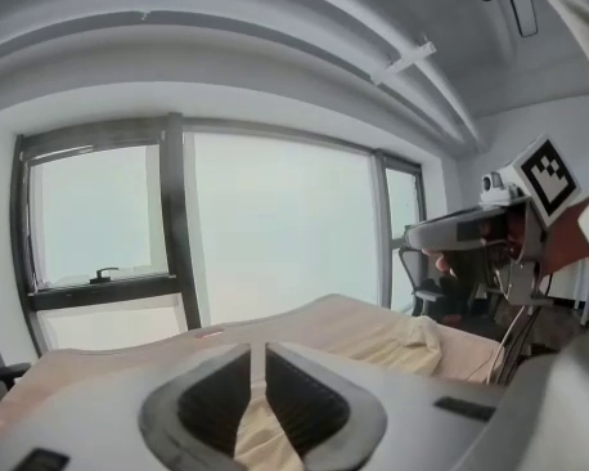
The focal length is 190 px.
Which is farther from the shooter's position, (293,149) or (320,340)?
(293,149)

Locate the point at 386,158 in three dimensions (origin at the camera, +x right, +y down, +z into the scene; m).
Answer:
(0.950, -0.780, 1.896)

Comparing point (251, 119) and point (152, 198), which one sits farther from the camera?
point (251, 119)

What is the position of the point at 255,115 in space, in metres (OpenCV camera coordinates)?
(-0.210, -0.723, 1.049)

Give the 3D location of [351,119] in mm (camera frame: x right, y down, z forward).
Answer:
(408, -790, 1235)

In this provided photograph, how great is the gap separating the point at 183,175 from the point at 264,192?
50.1cm

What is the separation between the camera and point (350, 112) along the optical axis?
120.7cm

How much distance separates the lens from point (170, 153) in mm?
814

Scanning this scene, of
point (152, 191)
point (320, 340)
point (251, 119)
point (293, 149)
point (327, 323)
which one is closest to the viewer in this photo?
point (320, 340)

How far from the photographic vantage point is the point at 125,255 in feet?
2.482

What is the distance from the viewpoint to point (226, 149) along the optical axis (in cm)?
107.0

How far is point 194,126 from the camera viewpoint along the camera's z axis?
3.055ft

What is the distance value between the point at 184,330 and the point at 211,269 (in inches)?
14.49

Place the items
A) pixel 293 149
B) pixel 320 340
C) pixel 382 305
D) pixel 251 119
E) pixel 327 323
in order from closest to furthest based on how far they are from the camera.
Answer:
pixel 320 340 < pixel 327 323 < pixel 251 119 < pixel 293 149 < pixel 382 305

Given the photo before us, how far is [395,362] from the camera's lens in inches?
17.29

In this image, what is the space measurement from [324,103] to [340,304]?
3.723ft

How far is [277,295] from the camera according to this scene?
3.998ft

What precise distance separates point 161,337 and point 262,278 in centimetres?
69.3

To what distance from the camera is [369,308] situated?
79.9cm

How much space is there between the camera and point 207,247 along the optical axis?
99.8 centimetres

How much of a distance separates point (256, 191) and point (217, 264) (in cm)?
50.5

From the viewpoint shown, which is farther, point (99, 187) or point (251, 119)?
point (251, 119)

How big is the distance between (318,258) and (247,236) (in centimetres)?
56.0
